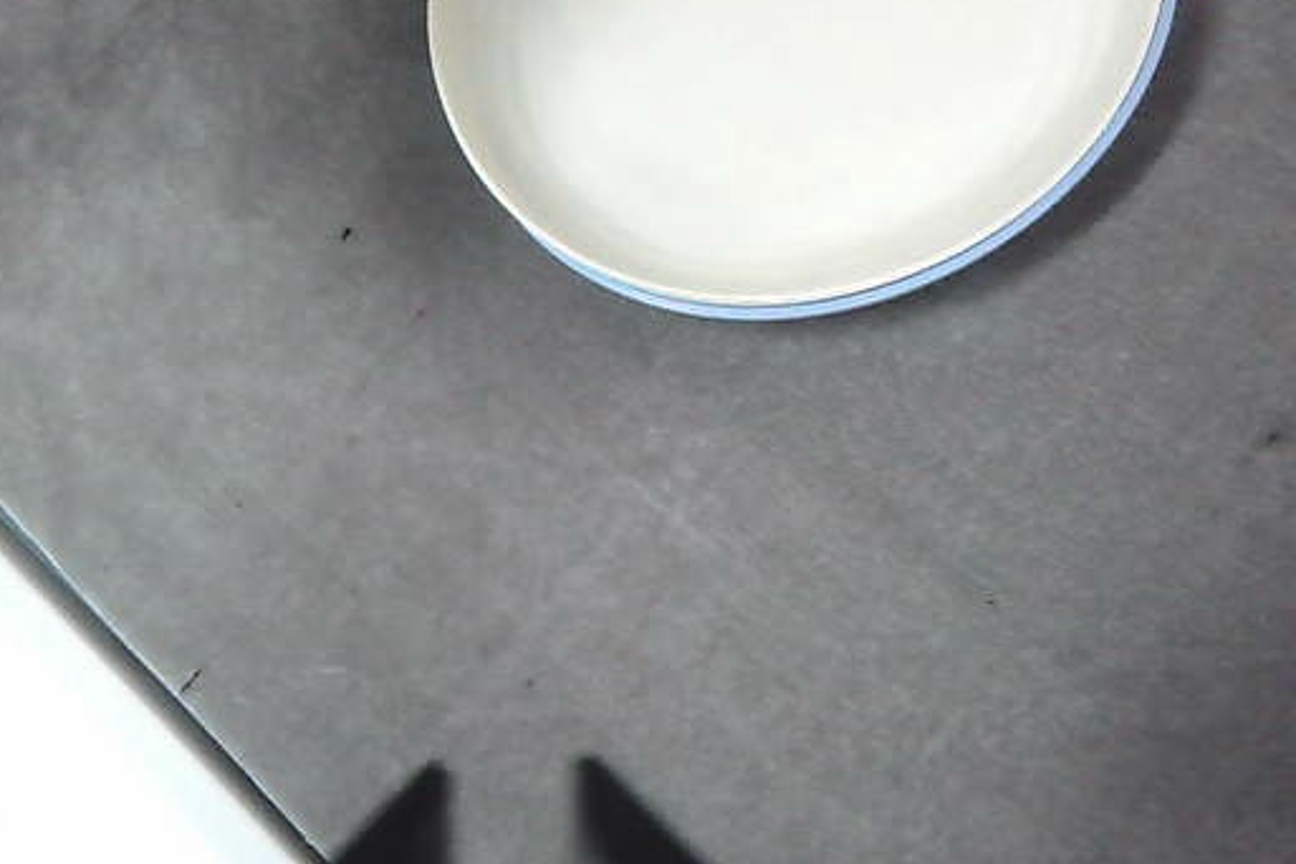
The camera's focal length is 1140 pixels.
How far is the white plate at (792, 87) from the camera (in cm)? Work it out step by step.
Actual size ≈ 18.5 cm
Edges: (448, 121), (1128, 121)
Apparent size = 1128 - 448 = 680 px
Distance from the camera = focal length · actual size / apparent size = 1140 · 18.5 / 680 = 31.0 cm
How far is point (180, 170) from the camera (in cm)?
41.4
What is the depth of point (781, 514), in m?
0.320
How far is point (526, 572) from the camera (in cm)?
34.0
